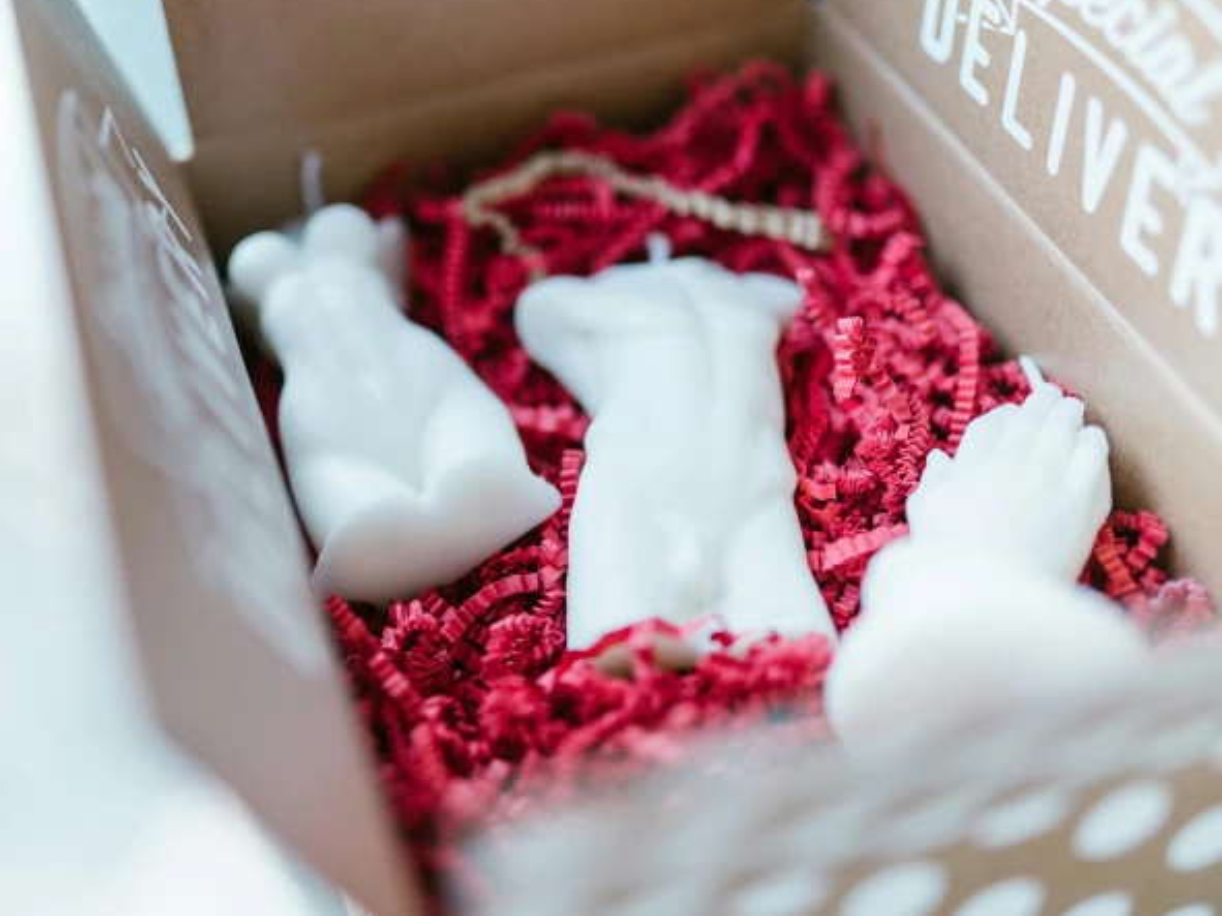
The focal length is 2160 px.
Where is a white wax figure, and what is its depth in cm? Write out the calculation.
Pixel: (677, 449)
Endpoints: (652, 251), (701, 644)
Apparent size = √((701 - 652)² + (644 - 251)²) = 396 px
Physical size ≈ 8.5 cm
Distance from the camera = focal length × physical size / apparent size = 2160 × 8.5 / 396 = 46.4 cm
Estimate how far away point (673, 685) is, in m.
0.416
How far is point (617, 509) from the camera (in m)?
0.451
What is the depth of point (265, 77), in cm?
53.3
